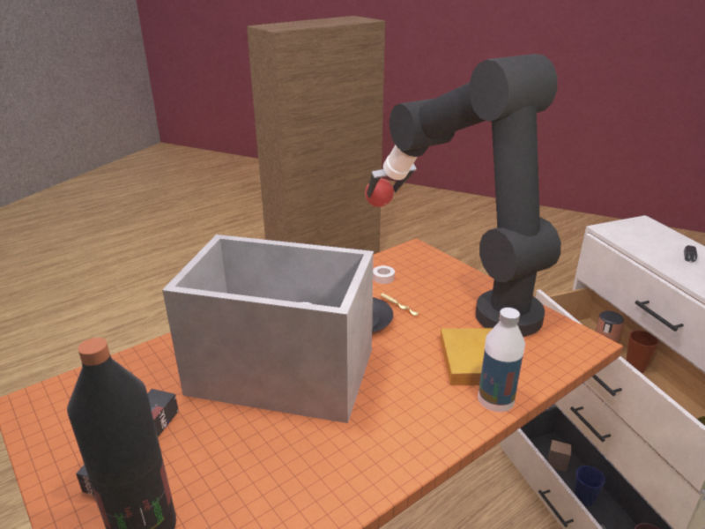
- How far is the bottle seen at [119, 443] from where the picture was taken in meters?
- The z-distance from the camera to the bottle seen at [119, 443] is 0.66 m.
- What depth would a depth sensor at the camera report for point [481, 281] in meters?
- The distance between the camera and point [481, 281] comes out to 1.35 m.
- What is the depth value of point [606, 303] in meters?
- The distance from the camera to point [606, 303] is 1.77 m.
